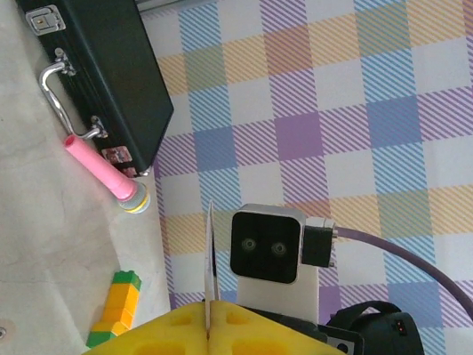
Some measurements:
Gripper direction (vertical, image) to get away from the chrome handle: down.
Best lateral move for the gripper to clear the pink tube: right.
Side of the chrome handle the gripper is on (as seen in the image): right
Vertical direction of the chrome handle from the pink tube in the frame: up
